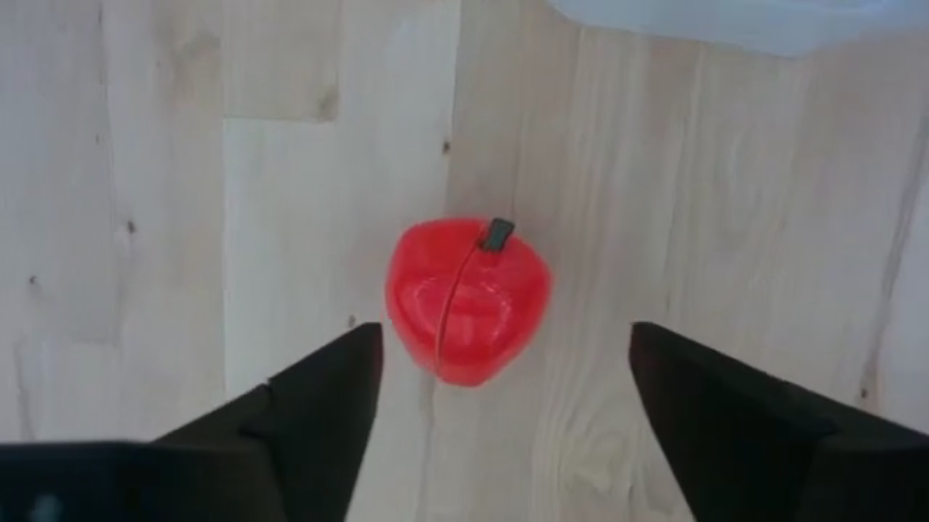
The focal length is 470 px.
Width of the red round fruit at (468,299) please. 5.4cm
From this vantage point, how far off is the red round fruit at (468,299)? 15.3cm
